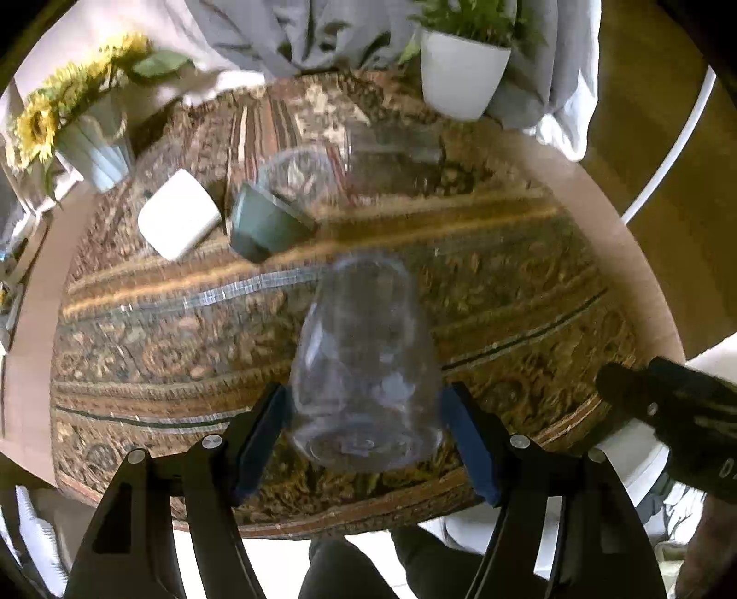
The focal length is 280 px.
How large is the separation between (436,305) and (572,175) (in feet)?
1.232

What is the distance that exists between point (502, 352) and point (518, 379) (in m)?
0.026

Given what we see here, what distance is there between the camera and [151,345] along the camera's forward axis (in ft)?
0.628

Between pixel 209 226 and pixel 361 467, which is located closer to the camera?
pixel 361 467

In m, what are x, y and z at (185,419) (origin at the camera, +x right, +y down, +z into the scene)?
(-0.134, 0.081, 0.169)

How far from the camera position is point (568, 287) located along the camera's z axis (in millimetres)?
228

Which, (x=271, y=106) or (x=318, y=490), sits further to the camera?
(x=271, y=106)

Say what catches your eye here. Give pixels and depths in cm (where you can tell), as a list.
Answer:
- potted plant (460, 69)
- clear plastic cup (365, 368)
- white cup (177, 219): 19.5 cm
- green cup (265, 226): 19.2 cm

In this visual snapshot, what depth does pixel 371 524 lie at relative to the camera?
0.146 meters

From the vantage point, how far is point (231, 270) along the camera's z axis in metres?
0.224

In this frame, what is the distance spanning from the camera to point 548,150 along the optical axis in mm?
357

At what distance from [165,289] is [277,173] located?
6.90 inches

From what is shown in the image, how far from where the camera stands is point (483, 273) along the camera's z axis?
0.231 meters

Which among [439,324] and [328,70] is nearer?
[439,324]

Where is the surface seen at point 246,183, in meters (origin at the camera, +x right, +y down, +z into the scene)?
(-0.090, -0.096, 0.184)

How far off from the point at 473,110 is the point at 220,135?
408mm

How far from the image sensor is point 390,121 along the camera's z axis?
347mm

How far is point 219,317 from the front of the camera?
20.6 cm
